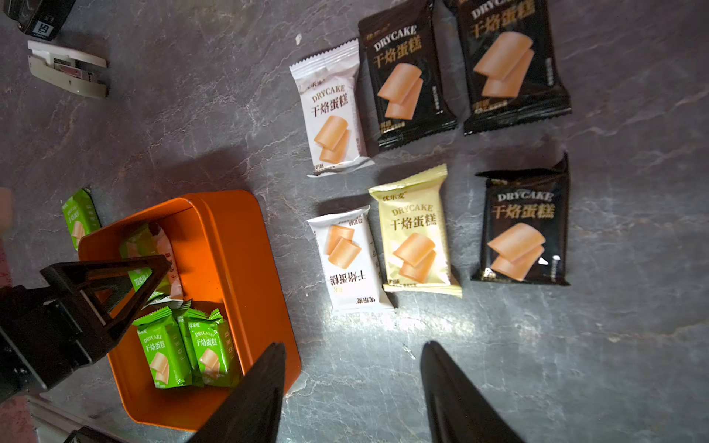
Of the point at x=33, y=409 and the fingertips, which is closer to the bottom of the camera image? the point at x=33, y=409
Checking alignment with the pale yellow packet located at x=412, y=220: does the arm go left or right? right
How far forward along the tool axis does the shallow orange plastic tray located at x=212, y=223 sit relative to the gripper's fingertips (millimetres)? 105 mm
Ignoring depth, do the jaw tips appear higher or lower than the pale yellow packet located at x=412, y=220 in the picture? lower
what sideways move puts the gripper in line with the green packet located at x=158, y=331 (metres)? 0.207 m left
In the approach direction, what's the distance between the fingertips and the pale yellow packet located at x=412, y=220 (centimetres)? 9.3 cm
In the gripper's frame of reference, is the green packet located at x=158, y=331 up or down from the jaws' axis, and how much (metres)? 0.134 m down
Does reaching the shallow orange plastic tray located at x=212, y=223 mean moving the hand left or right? left
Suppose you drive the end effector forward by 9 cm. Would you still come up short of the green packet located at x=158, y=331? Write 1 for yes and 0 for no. 1
